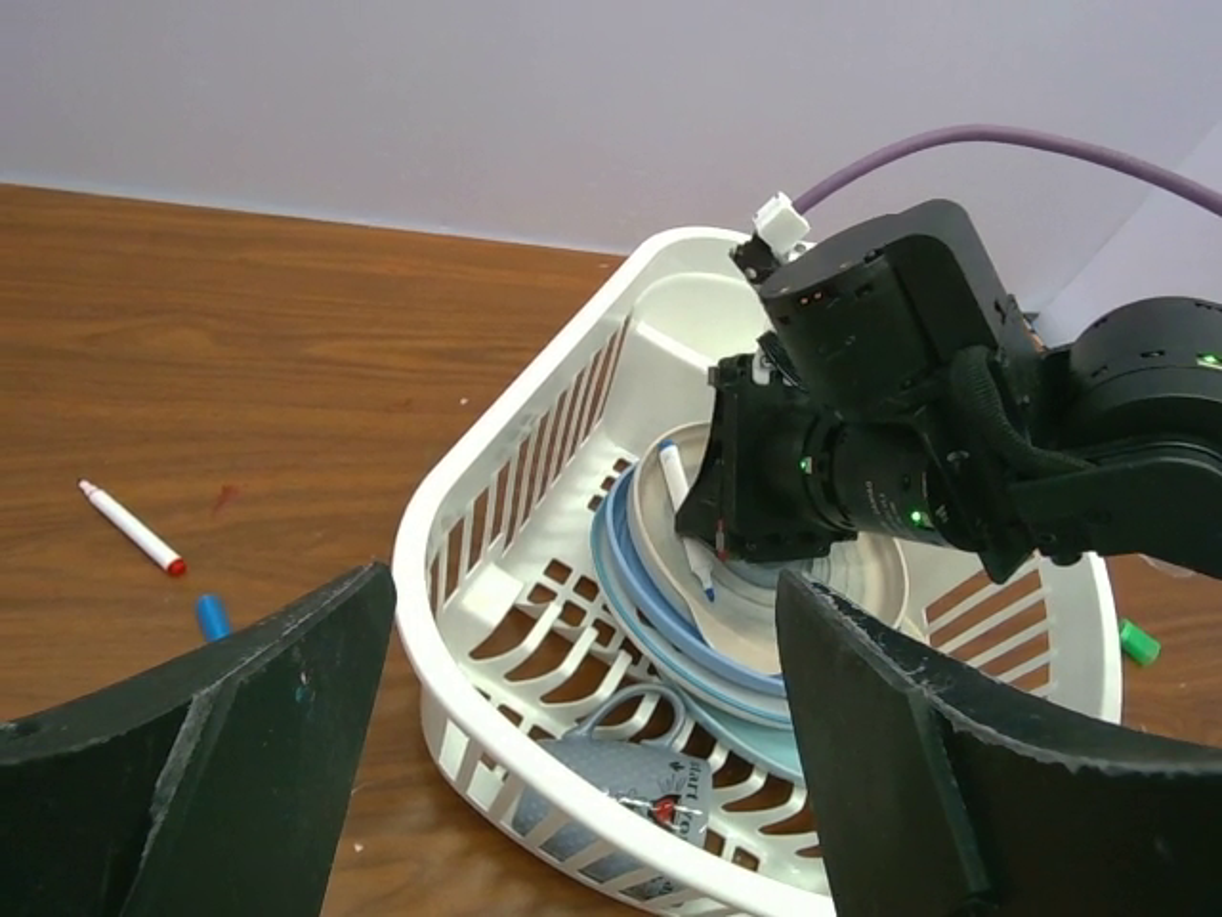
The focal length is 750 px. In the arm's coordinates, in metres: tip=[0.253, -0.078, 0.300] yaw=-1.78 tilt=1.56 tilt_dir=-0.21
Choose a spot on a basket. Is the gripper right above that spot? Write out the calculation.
Basket: at (516, 644)
Going straight down, the gripper lands at: (434, 893)
Gap right in the picture ≈ 0.027 m
Gap up in the picture ≈ 0.133 m
Picture right, in the arm's axes = (cos(yaw), sin(yaw)) = (cos(-1.78), sin(-1.78)) = (-0.208, -0.978)
Picture up, in the arm's axes = (-sin(yaw), cos(yaw)) = (0.978, -0.208)
Move = gap right × picture right + gap up × picture up = 0.027 × (-0.208, -0.978) + 0.133 × (0.978, -0.208) = (0.124, -0.054) m
New position = tip + move = (0.253, -0.078) + (0.124, -0.054) = (0.377, -0.132) m
Length of the move = √(0.124² + (-0.054)²) = 0.135 m
Lined up (within 0.02 m)? 0.135 ≥ 0.02, so no
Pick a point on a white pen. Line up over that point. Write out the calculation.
White pen: at (121, 516)
Going straight down, the gripper lands at: (434, 893)
Gap right in the picture ≈ -0.205 m
Gap up in the picture ≈ 0.175 m
Picture right, in the arm's axes = (cos(yaw), sin(yaw)) = (cos(-1.78), sin(-1.78)) = (-0.208, -0.978)
Picture up, in the arm's axes = (-sin(yaw), cos(yaw)) = (0.978, -0.208)
Move = gap right × picture right + gap up × picture up = -0.205 × (-0.208, -0.978) + 0.175 × (0.978, -0.208) = (0.214, 0.164) m
New position = tip + move = (0.253, -0.078) + (0.214, 0.164) = (0.467, 0.086) m
Length of the move = √(0.214² + 0.164²) = 0.270 m
Lined up before the move (within 0.02 m)? 0.270 ≥ 0.02, so no
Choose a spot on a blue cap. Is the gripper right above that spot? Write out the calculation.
Blue cap: at (210, 610)
Going straight down, the gripper lands at: (434, 893)
Gap right in the picture ≈ -0.141 m
Gap up in the picture ≈ 0.125 m
Picture right, in the arm's axes = (cos(yaw), sin(yaw)) = (cos(-1.78), sin(-1.78)) = (-0.208, -0.978)
Picture up, in the arm's axes = (-sin(yaw), cos(yaw)) = (0.978, -0.208)
Move = gap right × picture right + gap up × picture up = -0.141 × (-0.208, -0.978) + 0.125 × (0.978, -0.208) = (0.152, 0.112) m
New position = tip + move = (0.253, -0.078) + (0.152, 0.112) = (0.405, 0.034) m
Length of the move = √(0.152² + 0.112²) = 0.189 m
Lined up (within 0.02 m)? 0.189 ≥ 0.02, so no
